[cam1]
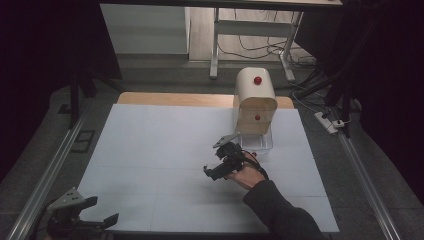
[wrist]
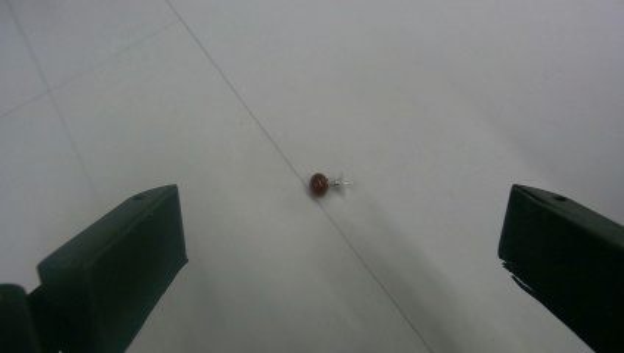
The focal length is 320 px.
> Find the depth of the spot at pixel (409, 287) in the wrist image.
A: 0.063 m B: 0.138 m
B: 0.138 m
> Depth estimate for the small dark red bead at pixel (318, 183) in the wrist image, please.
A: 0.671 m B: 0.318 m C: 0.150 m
C: 0.150 m
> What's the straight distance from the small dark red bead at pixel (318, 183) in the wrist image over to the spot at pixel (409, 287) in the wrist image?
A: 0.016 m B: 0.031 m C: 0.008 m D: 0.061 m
D: 0.061 m
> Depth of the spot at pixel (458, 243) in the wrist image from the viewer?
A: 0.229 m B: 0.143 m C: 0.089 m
B: 0.143 m
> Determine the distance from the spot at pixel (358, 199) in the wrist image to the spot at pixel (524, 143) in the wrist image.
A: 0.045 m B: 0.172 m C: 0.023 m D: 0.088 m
D: 0.088 m
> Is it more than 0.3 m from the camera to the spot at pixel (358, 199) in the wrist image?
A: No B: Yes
A: No
